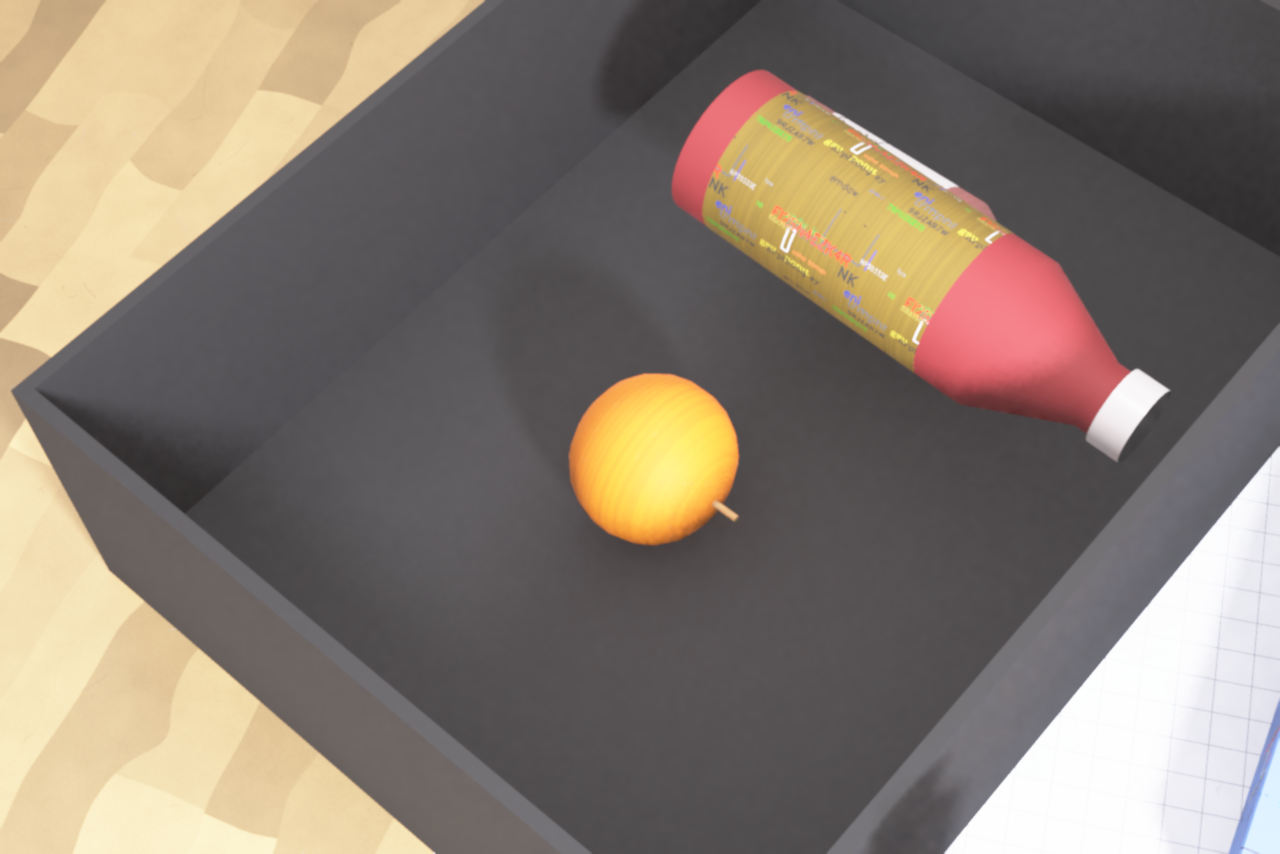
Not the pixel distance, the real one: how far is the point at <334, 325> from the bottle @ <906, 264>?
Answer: 0.220m
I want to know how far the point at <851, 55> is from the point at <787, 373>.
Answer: 0.168m
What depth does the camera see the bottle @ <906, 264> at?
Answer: 0.687m
